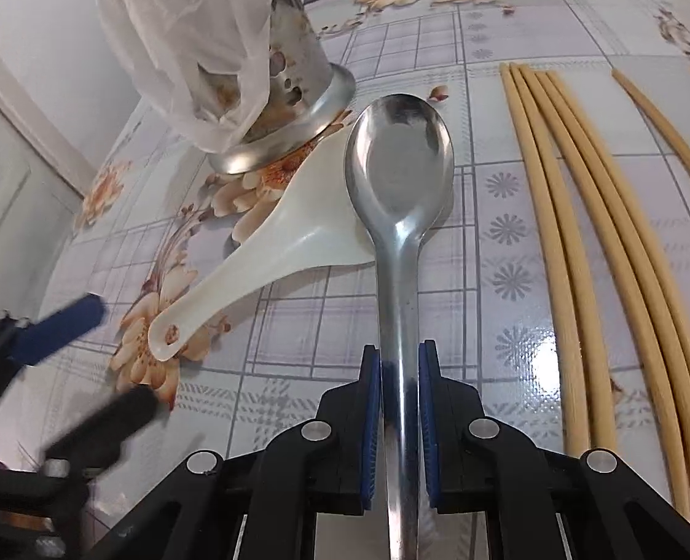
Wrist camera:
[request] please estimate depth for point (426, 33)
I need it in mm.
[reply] Looks like 247 millimeters.
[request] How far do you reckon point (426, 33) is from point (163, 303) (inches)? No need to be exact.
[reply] About 11 inches.
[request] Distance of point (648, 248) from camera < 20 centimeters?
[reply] yes
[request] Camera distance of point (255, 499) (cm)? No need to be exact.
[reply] The camera is 6 centimeters from point (255, 499).
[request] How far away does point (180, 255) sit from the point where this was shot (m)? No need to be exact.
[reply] 0.22 meters from the camera.
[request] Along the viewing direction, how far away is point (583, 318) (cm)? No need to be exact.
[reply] About 11 centimeters from the camera.
